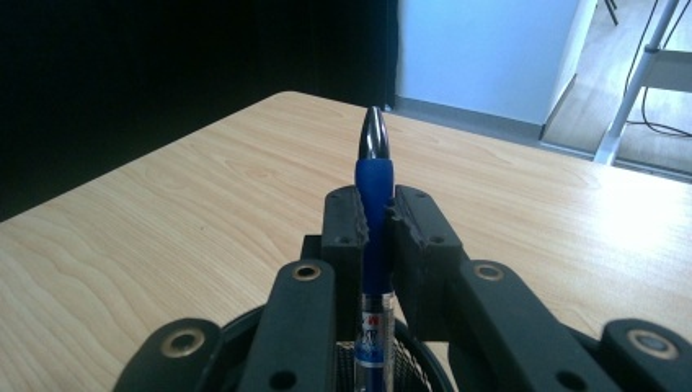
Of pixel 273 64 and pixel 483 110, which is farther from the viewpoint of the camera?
pixel 483 110

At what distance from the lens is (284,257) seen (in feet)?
0.938

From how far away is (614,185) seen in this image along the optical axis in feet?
1.098

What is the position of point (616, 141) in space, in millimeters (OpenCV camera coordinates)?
(1141, -229, 1483)

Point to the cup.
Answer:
(247, 327)

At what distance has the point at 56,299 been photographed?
10.44 inches

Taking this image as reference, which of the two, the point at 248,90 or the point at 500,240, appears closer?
the point at 500,240

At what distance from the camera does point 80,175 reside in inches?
37.13

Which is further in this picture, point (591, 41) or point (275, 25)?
point (591, 41)

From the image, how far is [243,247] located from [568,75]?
82.48 inches

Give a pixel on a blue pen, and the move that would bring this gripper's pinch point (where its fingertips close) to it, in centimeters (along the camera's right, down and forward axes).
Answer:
(372, 173), offset (-0.1, -1.3, -0.9)

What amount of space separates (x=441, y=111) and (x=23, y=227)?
1779 millimetres

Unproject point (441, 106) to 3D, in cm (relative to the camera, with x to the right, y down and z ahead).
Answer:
(50.2, -46.3, 185.3)

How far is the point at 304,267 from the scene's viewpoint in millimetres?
71

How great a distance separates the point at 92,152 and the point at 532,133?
1.693 m

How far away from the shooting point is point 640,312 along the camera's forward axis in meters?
0.227

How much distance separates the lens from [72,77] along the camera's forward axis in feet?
2.849

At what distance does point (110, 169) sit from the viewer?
0.997m

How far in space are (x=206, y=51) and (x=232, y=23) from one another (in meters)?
0.138
